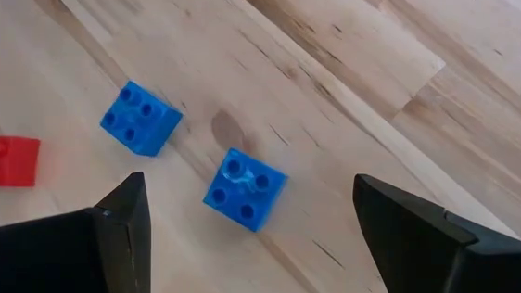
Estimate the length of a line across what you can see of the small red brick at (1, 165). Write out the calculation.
Actual size ≈ 3.1 cm
Edge pixels: (1, 135), (1, 186)
Size in the image = 186 - 135 = 51 px
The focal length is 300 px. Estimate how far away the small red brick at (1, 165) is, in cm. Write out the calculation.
Distance from the camera = focal length · actual size / size in the image = 300 · 3.1 / 51 = 18.2 cm
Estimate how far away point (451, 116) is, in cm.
15.4
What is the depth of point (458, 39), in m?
0.159
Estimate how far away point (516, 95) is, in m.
0.150
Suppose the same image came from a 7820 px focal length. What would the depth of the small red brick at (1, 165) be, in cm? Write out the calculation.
Distance from the camera = focal length · actual size / size in the image = 7820 · 3.1 / 51 = 475.3 cm
